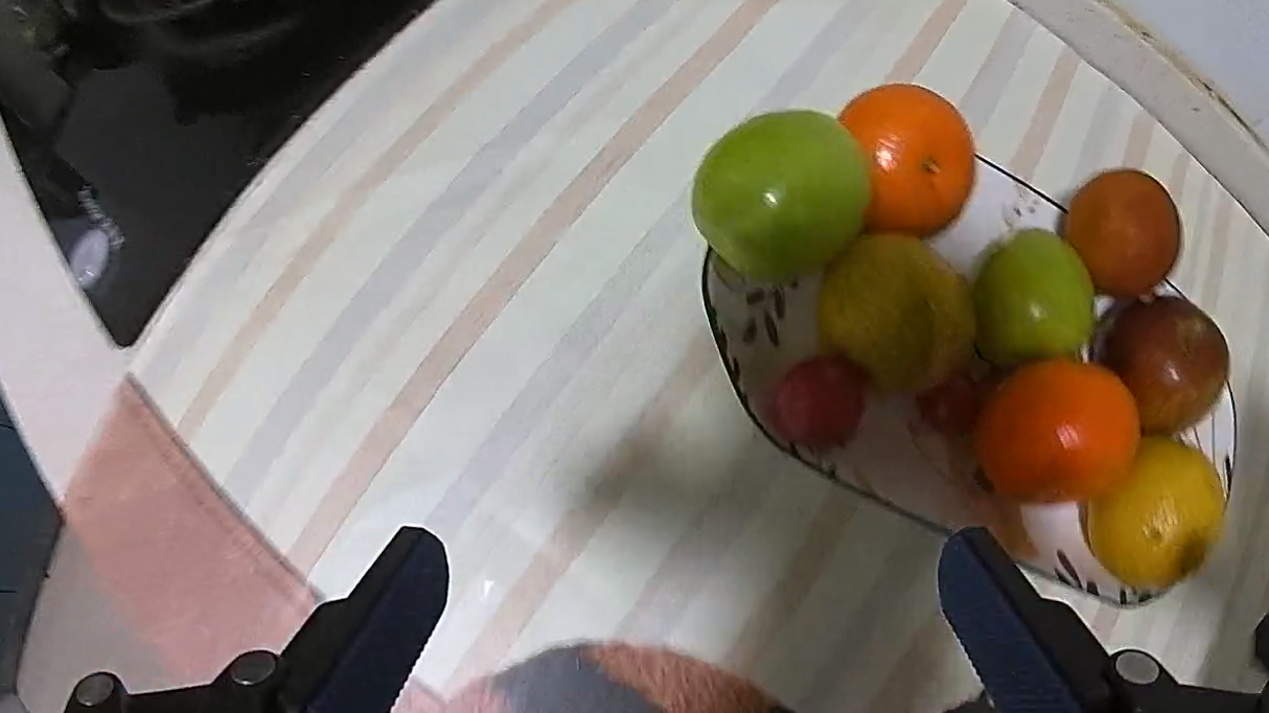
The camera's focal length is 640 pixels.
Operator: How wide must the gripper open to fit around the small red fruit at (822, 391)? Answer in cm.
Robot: Just about 3.1 cm.
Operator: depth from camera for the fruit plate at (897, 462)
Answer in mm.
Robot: I'd estimate 228 mm.
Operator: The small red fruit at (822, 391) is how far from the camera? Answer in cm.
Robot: 20.3 cm, roughly.
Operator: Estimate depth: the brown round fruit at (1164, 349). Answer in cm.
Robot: It's about 20.5 cm away.
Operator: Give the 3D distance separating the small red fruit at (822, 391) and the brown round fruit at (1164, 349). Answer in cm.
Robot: 14.7 cm or so.
